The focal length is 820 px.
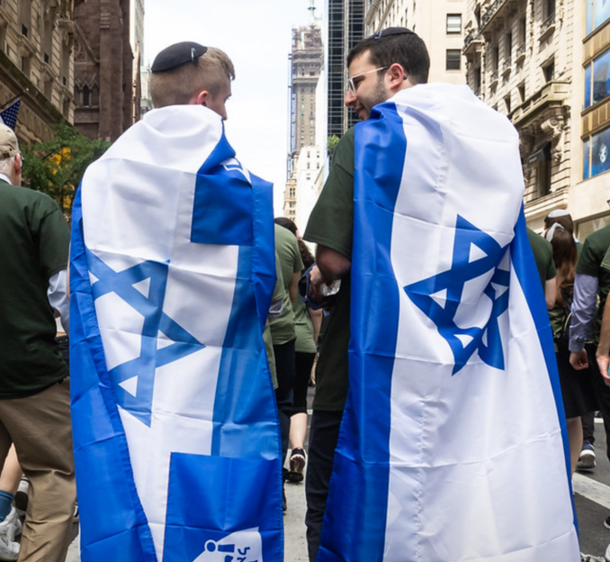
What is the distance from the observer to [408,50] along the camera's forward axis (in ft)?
9.08

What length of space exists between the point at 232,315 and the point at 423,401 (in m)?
0.63

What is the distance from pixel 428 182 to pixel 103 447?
1.24 m

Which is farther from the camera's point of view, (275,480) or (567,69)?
(567,69)

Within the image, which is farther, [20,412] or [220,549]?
[20,412]

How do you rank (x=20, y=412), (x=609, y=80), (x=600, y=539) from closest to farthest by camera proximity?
(x=20, y=412) < (x=600, y=539) < (x=609, y=80)

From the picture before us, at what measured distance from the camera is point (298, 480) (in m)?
6.00

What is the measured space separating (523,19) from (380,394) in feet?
118

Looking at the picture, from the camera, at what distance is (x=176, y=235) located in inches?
99.1

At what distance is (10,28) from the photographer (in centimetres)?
2989

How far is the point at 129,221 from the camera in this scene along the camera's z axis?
2.54 m

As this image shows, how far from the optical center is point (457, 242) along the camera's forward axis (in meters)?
2.49

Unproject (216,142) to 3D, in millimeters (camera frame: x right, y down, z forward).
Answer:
(-275, -429, 2563)

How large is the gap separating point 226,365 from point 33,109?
109 feet

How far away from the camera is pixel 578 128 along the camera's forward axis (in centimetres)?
2823

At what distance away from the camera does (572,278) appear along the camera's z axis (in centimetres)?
576

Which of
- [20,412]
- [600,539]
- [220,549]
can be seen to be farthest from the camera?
[600,539]

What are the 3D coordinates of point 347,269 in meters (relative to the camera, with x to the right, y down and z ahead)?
(0.13, -0.03, 2.50)

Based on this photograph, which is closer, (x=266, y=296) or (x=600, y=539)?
(x=266, y=296)

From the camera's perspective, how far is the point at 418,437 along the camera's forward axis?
238 cm

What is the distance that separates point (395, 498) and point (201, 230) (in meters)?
0.98

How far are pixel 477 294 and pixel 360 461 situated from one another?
2.05ft

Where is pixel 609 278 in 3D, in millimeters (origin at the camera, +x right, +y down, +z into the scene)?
(1815, -13, 4916)
